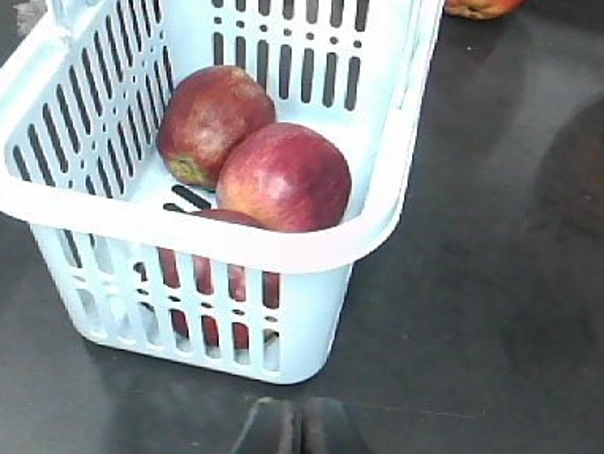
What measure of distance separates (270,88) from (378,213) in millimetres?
271

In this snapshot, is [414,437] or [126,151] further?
[126,151]

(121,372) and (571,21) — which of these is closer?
(121,372)

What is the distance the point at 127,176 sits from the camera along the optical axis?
51.1cm

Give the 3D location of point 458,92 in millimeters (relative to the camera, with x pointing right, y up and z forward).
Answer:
(127, 107, 633)

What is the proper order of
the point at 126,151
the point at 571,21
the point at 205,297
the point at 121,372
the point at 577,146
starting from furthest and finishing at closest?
the point at 571,21, the point at 577,146, the point at 126,151, the point at 121,372, the point at 205,297

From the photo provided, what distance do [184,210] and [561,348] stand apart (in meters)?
0.26

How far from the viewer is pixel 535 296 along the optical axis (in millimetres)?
492

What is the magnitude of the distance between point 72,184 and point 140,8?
0.13 metres

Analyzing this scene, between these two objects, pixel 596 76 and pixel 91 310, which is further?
pixel 596 76

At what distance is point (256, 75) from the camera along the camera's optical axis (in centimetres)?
56.9

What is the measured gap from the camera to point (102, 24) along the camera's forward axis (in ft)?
1.45

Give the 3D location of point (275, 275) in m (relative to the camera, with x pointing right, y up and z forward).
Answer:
(-0.012, -0.023, 0.372)

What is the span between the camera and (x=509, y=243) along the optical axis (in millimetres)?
521

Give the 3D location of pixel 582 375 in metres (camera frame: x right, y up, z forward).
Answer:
(0.164, -0.087, 0.453)

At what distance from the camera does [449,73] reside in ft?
2.13

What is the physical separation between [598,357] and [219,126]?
0.885 feet

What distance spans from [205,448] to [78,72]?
211 millimetres

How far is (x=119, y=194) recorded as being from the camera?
1.632 ft

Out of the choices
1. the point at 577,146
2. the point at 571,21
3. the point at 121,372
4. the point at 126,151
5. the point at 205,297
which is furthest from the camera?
the point at 571,21

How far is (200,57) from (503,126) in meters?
0.23

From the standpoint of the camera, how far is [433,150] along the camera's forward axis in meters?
0.58

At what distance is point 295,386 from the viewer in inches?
17.27
